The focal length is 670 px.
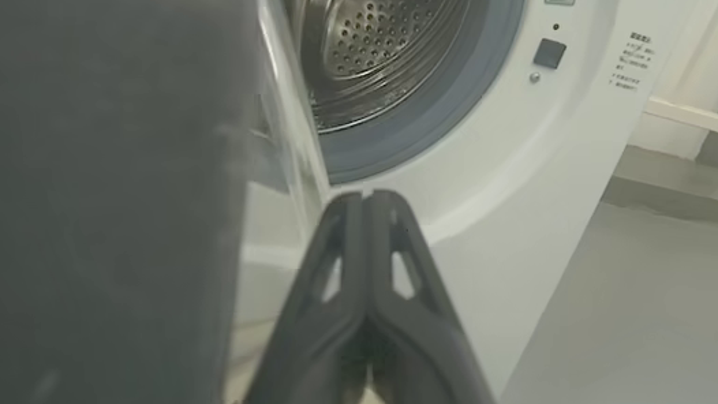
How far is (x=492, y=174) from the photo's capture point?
585 millimetres

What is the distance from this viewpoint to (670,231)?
5.005 feet

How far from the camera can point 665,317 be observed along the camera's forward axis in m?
1.190

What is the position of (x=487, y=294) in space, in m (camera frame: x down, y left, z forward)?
(0.085, -0.121, 0.634)

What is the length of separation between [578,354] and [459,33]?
2.159 ft

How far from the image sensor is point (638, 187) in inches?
61.41

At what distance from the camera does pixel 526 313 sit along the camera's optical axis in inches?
25.65

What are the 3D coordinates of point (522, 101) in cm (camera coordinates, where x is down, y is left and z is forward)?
(-8.4, -13.8, 55.6)

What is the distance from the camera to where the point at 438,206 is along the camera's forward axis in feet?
1.944

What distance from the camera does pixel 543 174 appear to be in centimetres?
57.3

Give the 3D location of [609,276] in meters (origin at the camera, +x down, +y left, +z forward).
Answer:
(0.138, -0.469, 1.255)

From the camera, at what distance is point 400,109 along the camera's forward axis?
558mm

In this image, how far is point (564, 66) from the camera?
1.778 feet
